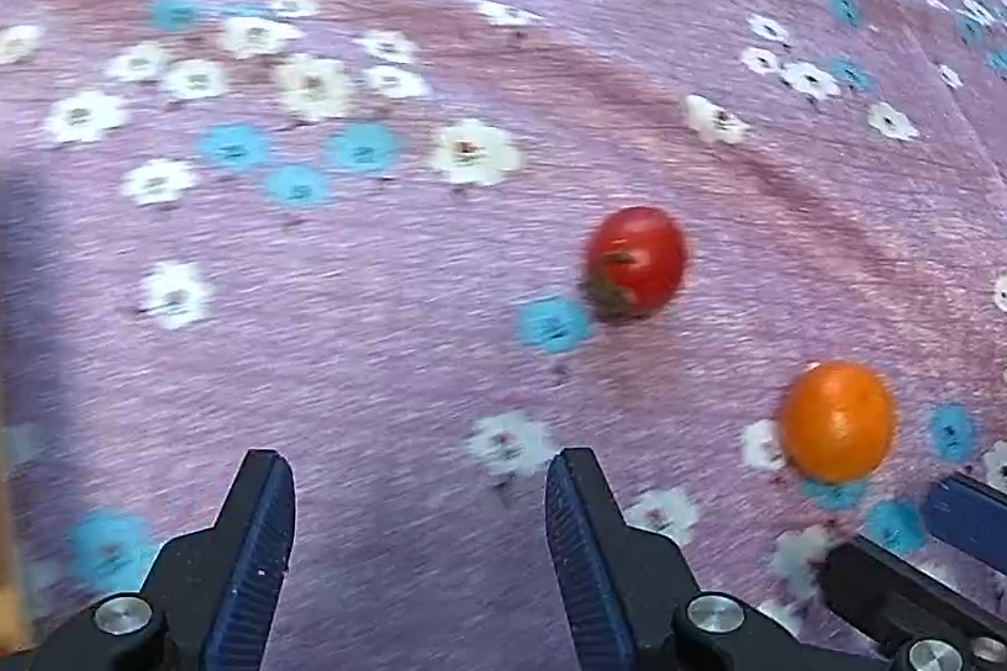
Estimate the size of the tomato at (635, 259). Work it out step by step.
Actual span ≈ 3.1 cm
Edges: (635, 206), (635, 320)
Span in the image = 320 - 206 = 114 px
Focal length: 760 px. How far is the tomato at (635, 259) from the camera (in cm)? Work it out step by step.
Depth = focal length · actual span / span in the image = 760 · 3.1 / 114 = 20.7 cm
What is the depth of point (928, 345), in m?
0.218
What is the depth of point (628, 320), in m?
0.214
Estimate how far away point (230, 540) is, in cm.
9.4
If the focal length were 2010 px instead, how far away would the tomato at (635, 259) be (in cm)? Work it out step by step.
Depth = focal length · actual span / span in the image = 2010 · 3.1 / 114 = 54.7 cm
